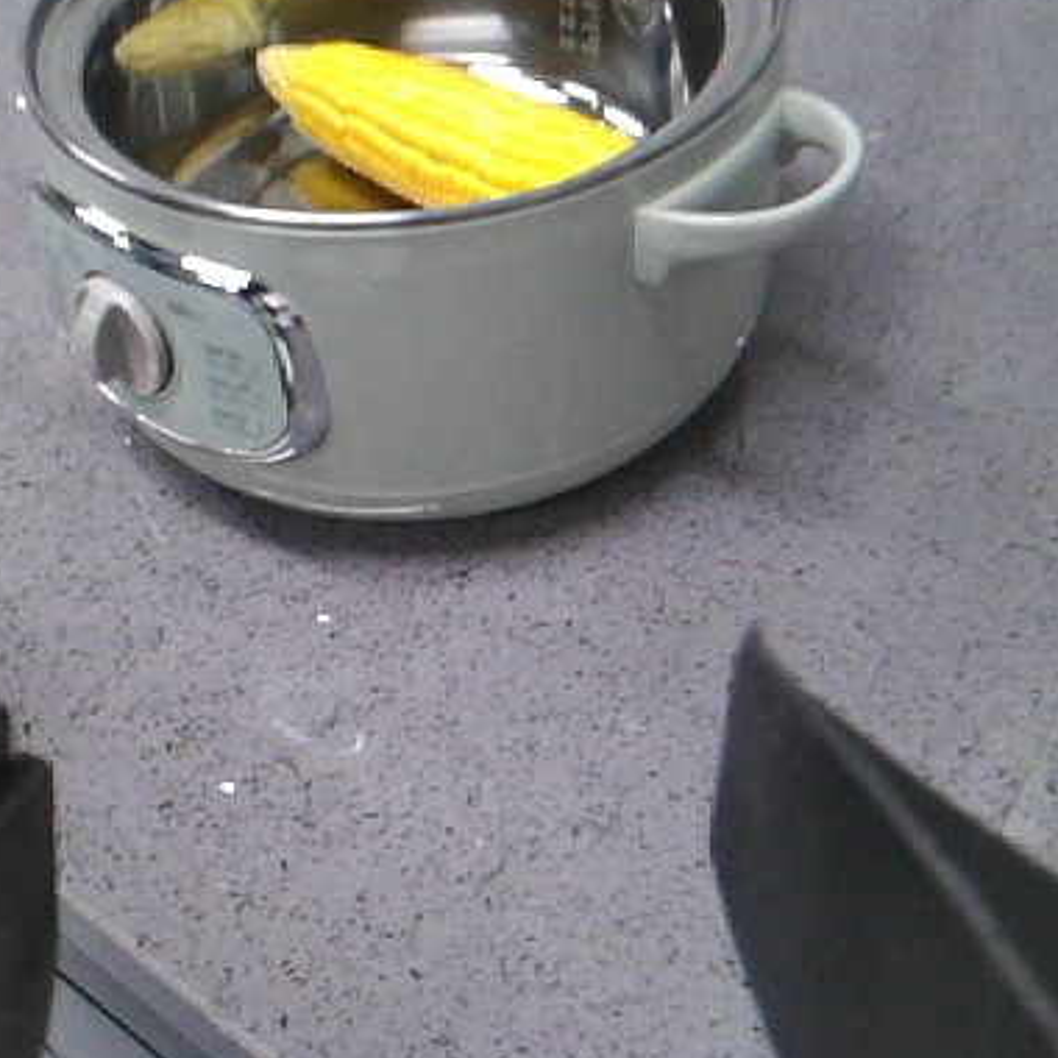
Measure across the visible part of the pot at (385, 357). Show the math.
Physical size ≈ 22.0 cm
Edge pixels: (53, 269), (784, 81)
Size in pixels = sqrt((784 - 53)^2 + (269 - 81)^2) = 755 px
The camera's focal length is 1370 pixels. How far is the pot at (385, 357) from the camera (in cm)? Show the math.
Depth = focal length * physical size / size in pixels = 1370 * 22.0 / 755 = 39.9 cm
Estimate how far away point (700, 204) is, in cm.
37.0
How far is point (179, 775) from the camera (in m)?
0.397
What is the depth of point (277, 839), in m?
0.379
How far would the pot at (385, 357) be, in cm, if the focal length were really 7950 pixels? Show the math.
Depth = focal length * physical size / size in pixels = 7950 * 22.0 / 755 = 231.7 cm
